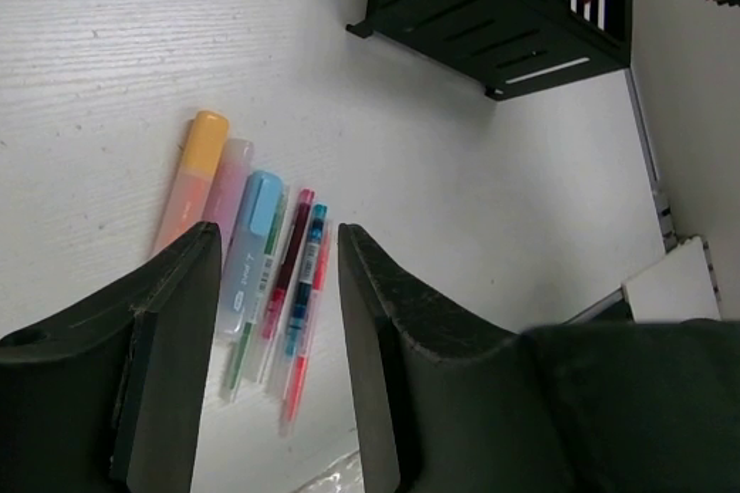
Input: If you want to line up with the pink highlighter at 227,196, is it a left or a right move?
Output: left
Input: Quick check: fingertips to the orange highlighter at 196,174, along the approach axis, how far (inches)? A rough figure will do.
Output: 6
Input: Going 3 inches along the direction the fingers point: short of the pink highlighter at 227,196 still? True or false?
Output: True
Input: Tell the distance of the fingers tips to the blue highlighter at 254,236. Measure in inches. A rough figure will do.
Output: 9
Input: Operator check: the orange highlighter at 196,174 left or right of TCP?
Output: left
